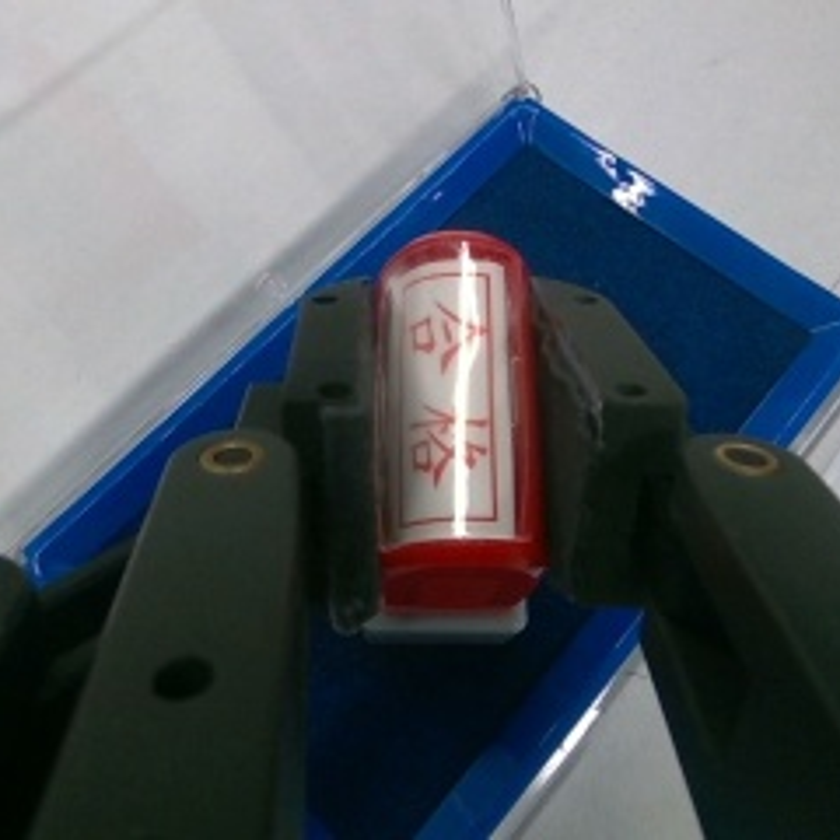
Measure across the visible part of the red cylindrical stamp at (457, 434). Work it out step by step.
True size ≈ 5.2 cm
Endpoints: (450, 232), (463, 606)
Size in the image = √((463 - 450)² + (606 - 232)²) = 374 px
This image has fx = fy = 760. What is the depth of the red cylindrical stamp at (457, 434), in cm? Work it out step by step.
Distance from the camera = focal length · true size / size in the image = 760 · 5.2 / 374 = 10.6 cm
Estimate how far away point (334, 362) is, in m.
0.091
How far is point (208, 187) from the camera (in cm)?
17.1
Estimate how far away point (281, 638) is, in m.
0.058
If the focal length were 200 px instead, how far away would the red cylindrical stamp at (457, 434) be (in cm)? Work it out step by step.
Distance from the camera = focal length · true size / size in the image = 200 · 5.2 / 374 = 2.8 cm
